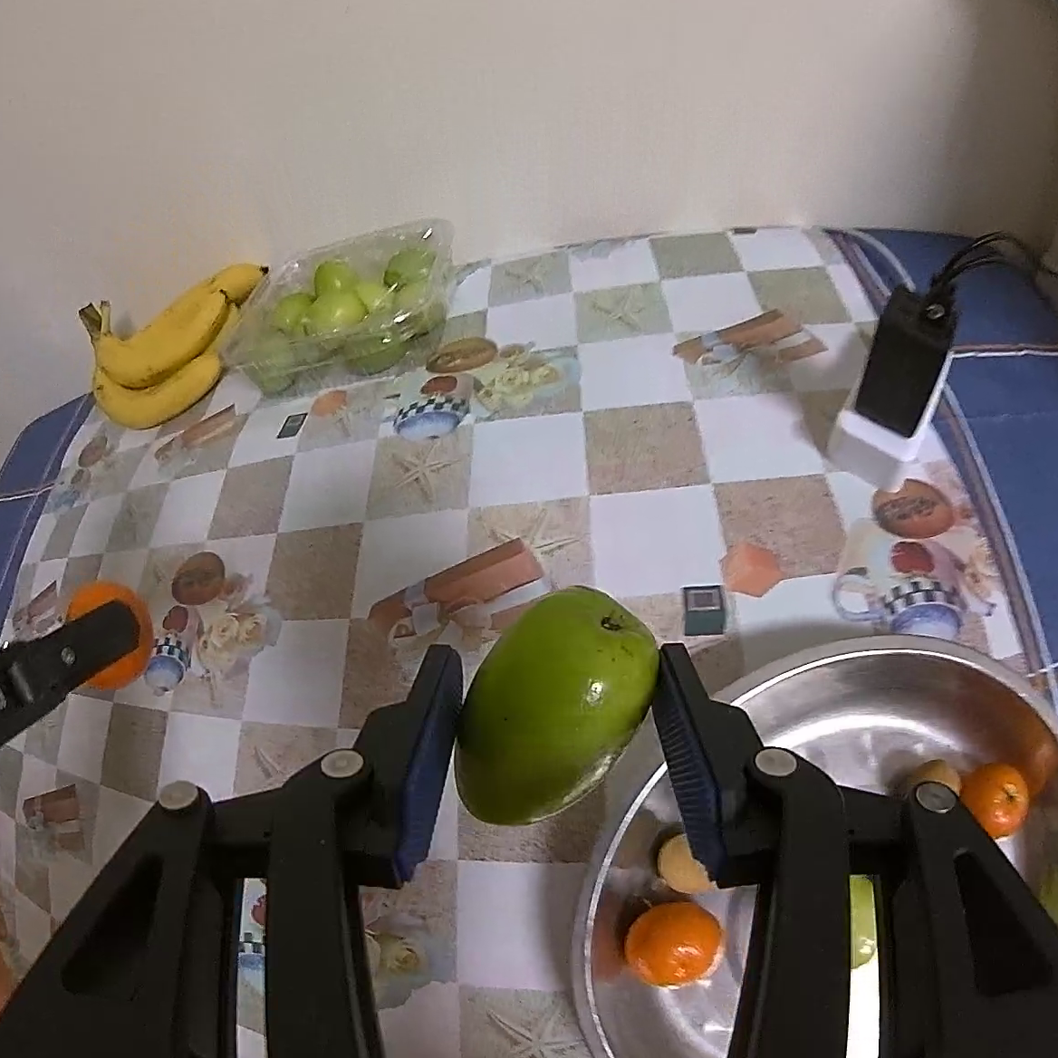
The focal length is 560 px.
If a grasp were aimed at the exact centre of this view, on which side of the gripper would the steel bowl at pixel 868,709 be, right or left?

right

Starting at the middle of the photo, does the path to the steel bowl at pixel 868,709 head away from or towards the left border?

away from

